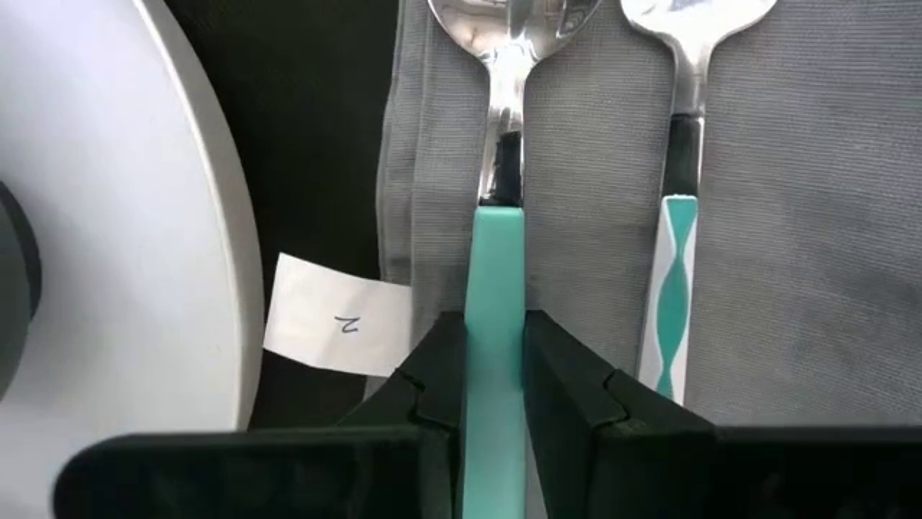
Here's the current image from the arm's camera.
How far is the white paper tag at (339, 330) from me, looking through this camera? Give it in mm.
Approximately 115 mm
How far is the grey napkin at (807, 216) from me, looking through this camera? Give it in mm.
Approximately 94 mm
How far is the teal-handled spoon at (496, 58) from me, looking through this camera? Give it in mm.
Approximately 99 mm
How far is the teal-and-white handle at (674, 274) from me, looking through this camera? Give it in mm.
Approximately 98 mm
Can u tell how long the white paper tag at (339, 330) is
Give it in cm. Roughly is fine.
Approximately 4 cm
